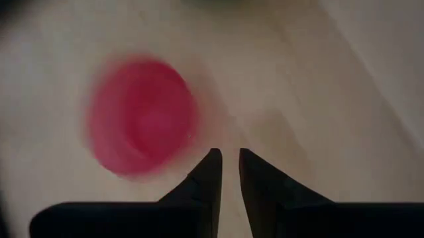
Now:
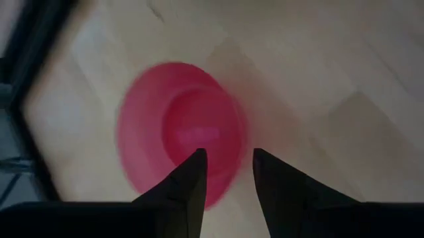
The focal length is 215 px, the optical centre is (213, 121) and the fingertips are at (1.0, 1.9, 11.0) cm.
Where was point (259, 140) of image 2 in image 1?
[205, 135]
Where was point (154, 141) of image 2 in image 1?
[119, 123]
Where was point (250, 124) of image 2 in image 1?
[200, 121]
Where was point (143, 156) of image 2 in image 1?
[109, 135]
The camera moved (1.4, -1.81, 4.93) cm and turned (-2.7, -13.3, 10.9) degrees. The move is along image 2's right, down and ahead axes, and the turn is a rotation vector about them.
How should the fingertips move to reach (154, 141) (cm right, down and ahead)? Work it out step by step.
Match in image 1: (119, 123)
Lens distortion: small
Corrected for the turn = (119, 123) rotated by (2.7, 13.3, -10.9) degrees = (175, 125)
Shift in x = 175 - 154 = 21 px
Pixels from centre = 175 - 213 = -38 px
Depth = (focal length * move right - pixels from centre * move ahead) / shift = (215 * 1.4 - (-38) * 4.93) / 21 = (301 - (-187.34)) / 21 = 488.34 / 21 = 23.3 cm
Right of the camera = (x - centre x) * depth / focal length = (154 - 213) * 23.3 / 215 = -6.4 cm
Down from the camera = (y - centre y) * depth / focal length = (141 - 121) * 23.3 / 215 = 2.2 cm
Offset = (right, down, depth) - fingertips = (-6.4, 2.2, 23.3) - (1.0, 1.9, 11.0) = (-7.4, 0.3, 12.3) cm
Between the fingers? no
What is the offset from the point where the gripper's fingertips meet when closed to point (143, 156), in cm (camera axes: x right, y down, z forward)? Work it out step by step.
Match in image 1: (109, 135)
Lens distortion: small
Corrected for the turn = (109, 135) rotated by (2.7, 13.3, -10.9) degrees = (168, 138)
Shift in x = 168 - 143 = 25 px
Pixels from centre = 168 - 213 = -45 px
Depth = (focal length * move right - pixels from centre * move ahead) / shift = (215 * 1.4 - (-45) * 4.93) / 25 = (301 - (-221.85)) / 25 = 522.85 / 25 = 20.9 cm
Right of the camera = (x - centre x) * depth / focal length = (143 - 213) * 20.9 / 215 = -6.8 cm
Down from the camera = (y - centre y) * depth / focal length = (156 - 121) * 20.9 / 215 = 3.4 cm
Offset = (right, down, depth) - fingertips = (-6.8, 3.4, 20.9) - (1.0, 1.9, 11.0) = (-7.8, 1.5, 9.9) cm
Between the fingers? no
